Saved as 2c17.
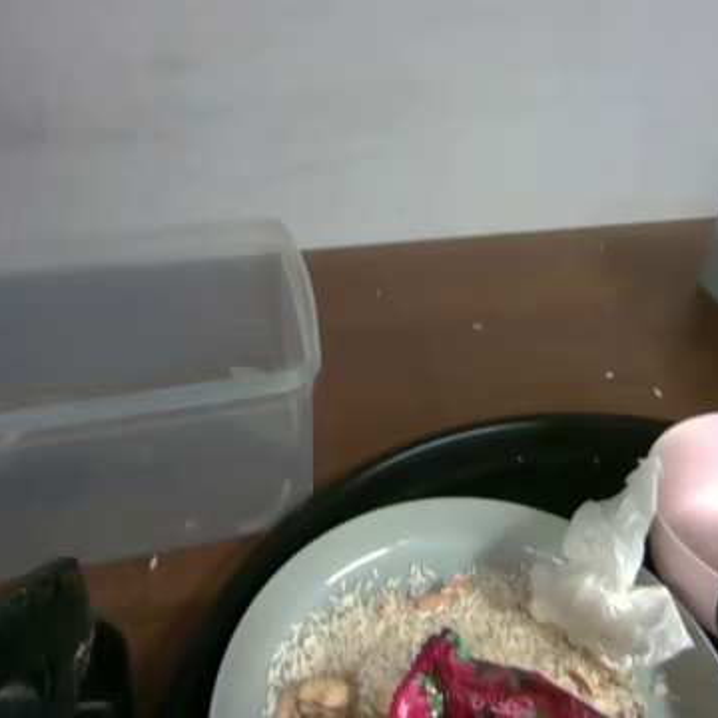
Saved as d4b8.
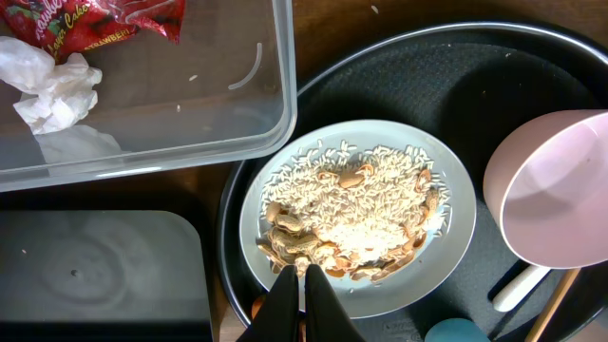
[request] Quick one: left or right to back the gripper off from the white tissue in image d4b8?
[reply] Right
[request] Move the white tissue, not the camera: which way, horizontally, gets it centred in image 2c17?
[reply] Left
